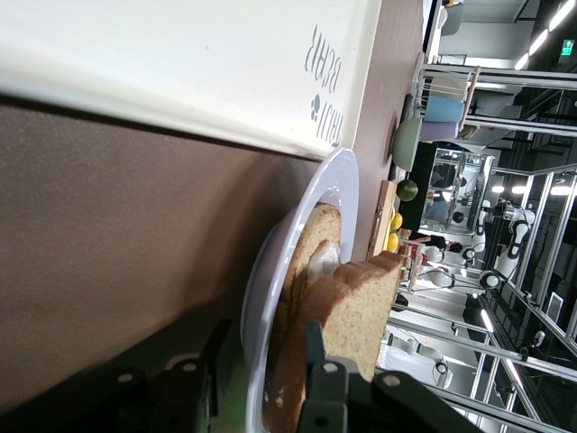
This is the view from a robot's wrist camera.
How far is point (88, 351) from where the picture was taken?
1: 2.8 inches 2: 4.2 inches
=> 2
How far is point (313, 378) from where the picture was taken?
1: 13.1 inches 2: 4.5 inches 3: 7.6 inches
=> 2
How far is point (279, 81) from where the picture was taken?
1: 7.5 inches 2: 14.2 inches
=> 1
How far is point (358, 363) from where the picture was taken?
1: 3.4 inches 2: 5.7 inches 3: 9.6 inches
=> 3
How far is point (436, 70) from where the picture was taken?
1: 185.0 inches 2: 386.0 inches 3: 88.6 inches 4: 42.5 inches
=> 4
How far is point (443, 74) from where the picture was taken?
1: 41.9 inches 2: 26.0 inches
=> 1
